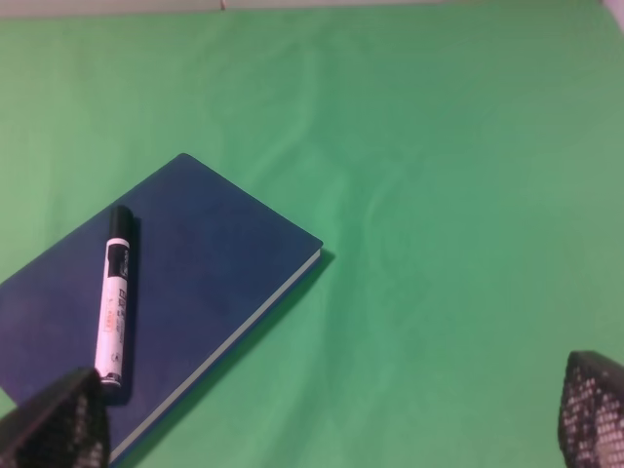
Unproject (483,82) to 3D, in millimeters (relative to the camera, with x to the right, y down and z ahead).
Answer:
(160, -145, 567)

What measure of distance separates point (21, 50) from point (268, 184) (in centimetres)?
32.3

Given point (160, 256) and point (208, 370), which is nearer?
point (208, 370)

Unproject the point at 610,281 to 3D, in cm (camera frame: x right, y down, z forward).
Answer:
(21.0, 3.3, 42.5)

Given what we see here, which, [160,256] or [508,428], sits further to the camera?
[160,256]

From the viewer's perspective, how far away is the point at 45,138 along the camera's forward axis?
528 mm

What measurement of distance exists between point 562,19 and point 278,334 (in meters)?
0.468

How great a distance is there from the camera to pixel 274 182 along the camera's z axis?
19.33 inches

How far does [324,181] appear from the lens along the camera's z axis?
0.491m

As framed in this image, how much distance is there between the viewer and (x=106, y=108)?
0.553m

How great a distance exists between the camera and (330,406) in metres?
0.370

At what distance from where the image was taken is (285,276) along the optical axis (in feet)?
1.362

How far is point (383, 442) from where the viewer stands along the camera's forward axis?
0.356 meters

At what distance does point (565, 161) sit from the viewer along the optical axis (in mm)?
500

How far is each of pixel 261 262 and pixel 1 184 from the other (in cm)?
23.9

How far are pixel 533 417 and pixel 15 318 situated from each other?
0.338 m

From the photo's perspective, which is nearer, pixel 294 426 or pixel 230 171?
pixel 294 426

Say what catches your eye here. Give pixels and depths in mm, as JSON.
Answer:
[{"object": "pen", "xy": [113, 297], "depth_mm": 388}, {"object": "notebook", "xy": [219, 239], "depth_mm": 438}]
